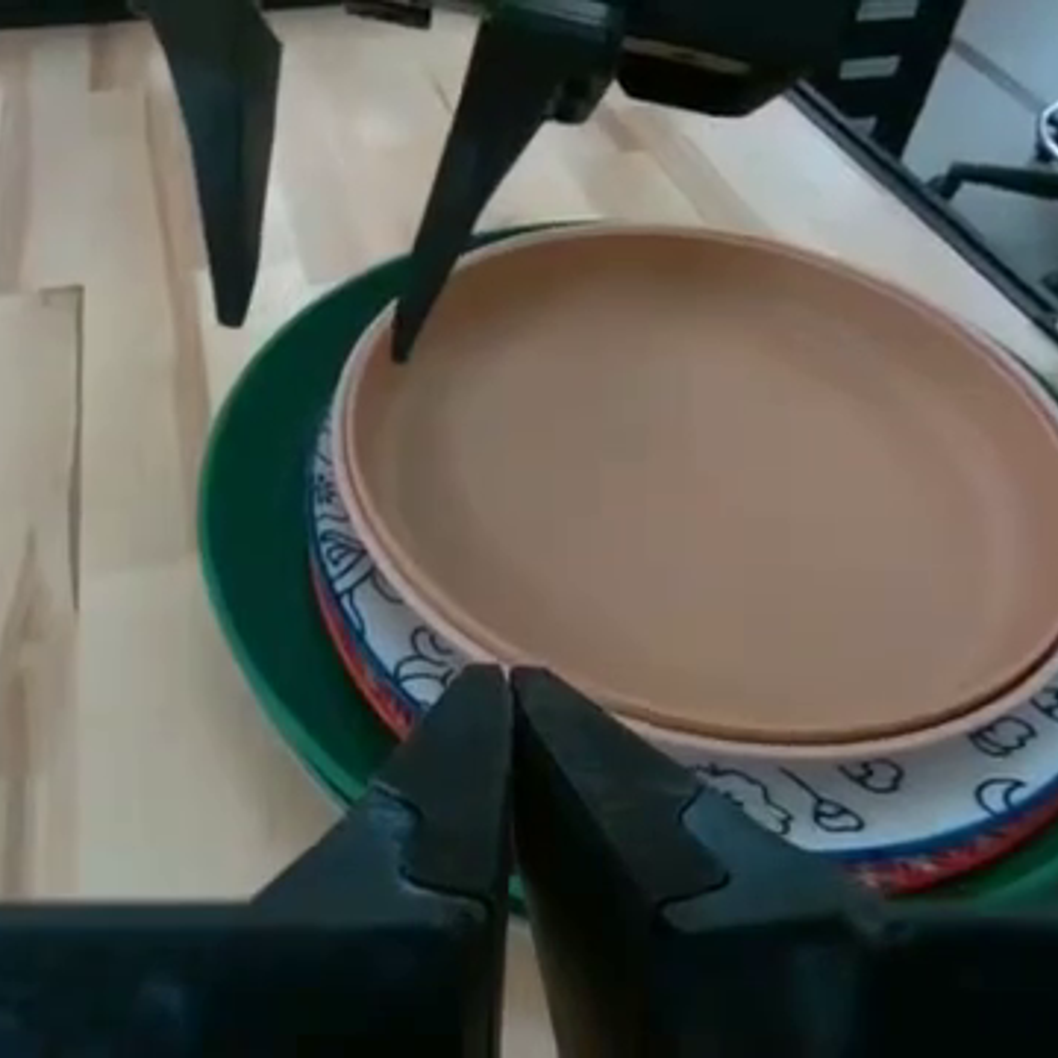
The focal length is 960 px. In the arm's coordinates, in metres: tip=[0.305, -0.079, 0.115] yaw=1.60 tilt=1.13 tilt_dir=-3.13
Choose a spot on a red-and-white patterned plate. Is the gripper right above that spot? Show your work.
Red-and-white patterned plate: at (936, 865)
Going straight down, the gripper lands at: (461, 1045)
Gap right in the image ≈ 0.095 m
Gap up in the image ≈ 0.023 m
Image right, in the arm's axes = (cos(yaw), sin(yaw)) = (cos(1.60), sin(1.60)) = (-0.029, 1.000)
Image up, in the arm's axes = (-sin(yaw), cos(yaw)) = (-1.000, -0.029)
Move = gap right · image right + gap up · image up = 0.095 · (-0.029, 1.000) + 0.023 · (-1.000, -0.029) = (-0.026, 0.094) m
Goal = tip + move = (0.305, -0.079) + (-0.026, 0.094) = (0.279, 0.015) m
Distance to move = √((-0.026)² + 0.094²) = 0.098 m
Lined up (within 0.02 m)? 0.098 ≥ 0.02, so no
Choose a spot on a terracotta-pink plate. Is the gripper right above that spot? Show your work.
Terracotta-pink plate: at (724, 483)
Going straight down, the gripper lands at: (461, 1045)
Gap right in the image ≈ 0.078 m
Gap up in the image ≈ 0.140 m
Image right, in the arm's axes = (cos(yaw), sin(yaw)) = (cos(1.60), sin(1.60)) = (-0.029, 1.000)
Image up, in the arm's axes = (-sin(yaw), cos(yaw)) = (-1.000, -0.029)
Move = gap right · image right + gap up · image up = 0.078 · (-0.029, 1.000) + 0.140 · (-1.000, -0.029) = (-0.142, 0.074) m
Goal = tip + move = (0.305, -0.079) + (-0.142, 0.074) = (0.163, -0.005) m
Distance to move = √((-0.142)² + 0.074²) = 0.160 m
Lined up (within 0.02 m)? 0.160 ≥ 0.02, so no
